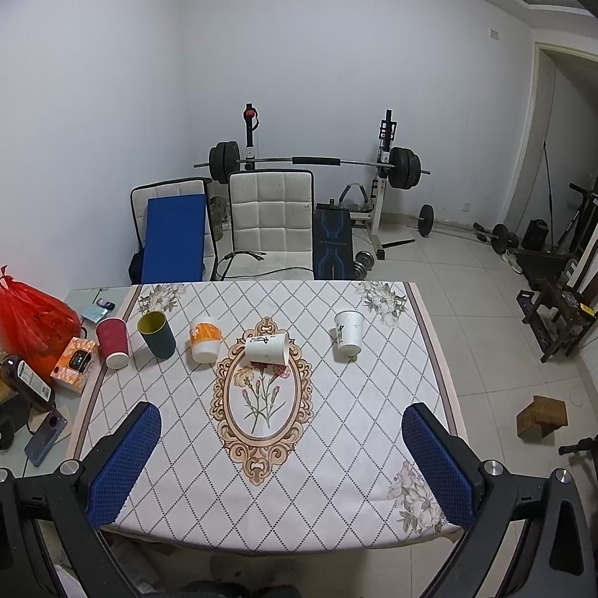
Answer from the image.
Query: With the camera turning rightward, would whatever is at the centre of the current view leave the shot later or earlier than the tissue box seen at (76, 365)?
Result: later
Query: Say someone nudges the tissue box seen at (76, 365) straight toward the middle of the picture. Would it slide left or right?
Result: right
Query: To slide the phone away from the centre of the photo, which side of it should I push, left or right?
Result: right
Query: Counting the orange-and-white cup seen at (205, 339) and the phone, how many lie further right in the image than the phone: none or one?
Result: one
